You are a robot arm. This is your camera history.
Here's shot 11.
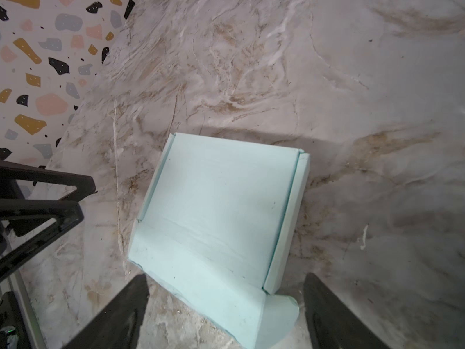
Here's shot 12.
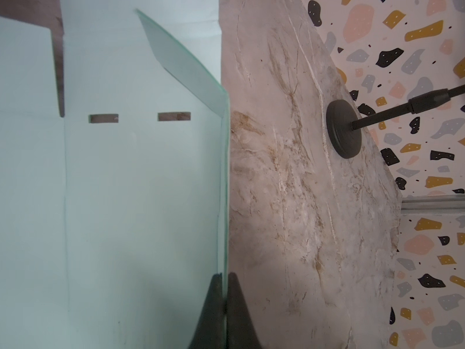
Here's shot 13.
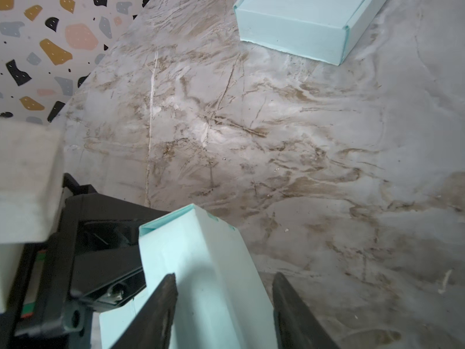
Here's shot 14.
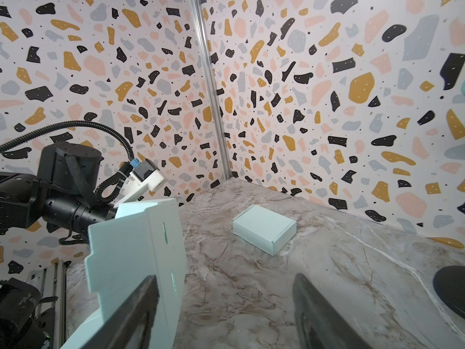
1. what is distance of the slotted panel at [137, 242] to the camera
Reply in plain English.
The distance from the camera to the slotted panel at [137, 242] is 13.1 cm.
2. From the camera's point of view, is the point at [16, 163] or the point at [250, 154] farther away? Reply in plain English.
As for the point at [250, 154] and the point at [16, 163], the farther away is the point at [250, 154].
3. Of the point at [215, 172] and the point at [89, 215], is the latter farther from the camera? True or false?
False.
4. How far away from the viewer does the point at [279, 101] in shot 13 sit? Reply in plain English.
The picture puts the point at [279, 101] in shot 13 at a depth of 23.7 cm.
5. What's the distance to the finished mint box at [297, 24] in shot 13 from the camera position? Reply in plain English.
The camera sees the finished mint box at [297, 24] in shot 13 at a depth of 21.7 cm.
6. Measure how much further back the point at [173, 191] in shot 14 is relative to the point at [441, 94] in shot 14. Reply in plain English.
The depth of the point at [173, 191] in shot 14 exceeds that of the point at [441, 94] in shot 14 by 45.9 cm.
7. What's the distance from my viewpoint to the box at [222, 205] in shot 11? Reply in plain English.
The z-distance from the camera to the box at [222, 205] in shot 11 is 17.2 cm.
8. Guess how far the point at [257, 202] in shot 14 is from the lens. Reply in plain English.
From where the picture was taken, the point at [257, 202] in shot 14 is about 73.4 cm away.
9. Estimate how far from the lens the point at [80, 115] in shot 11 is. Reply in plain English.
Relative to the camera, the point at [80, 115] in shot 11 sits at a depth of 45.2 cm.
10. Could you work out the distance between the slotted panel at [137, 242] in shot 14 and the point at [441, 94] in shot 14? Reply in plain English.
distance from the slotted panel at [137, 242] in shot 14 to the point at [441, 94] in shot 14 is roughly 58.5 cm
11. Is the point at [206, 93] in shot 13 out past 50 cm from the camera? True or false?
False.
